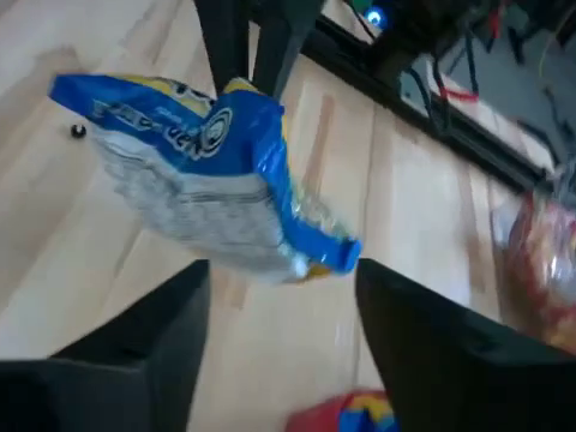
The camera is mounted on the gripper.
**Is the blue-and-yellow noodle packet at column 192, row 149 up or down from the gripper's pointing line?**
Up.

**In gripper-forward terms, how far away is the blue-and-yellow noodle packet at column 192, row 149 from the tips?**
3 centimetres.

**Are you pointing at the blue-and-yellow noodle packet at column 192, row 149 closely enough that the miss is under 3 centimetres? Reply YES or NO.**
NO.

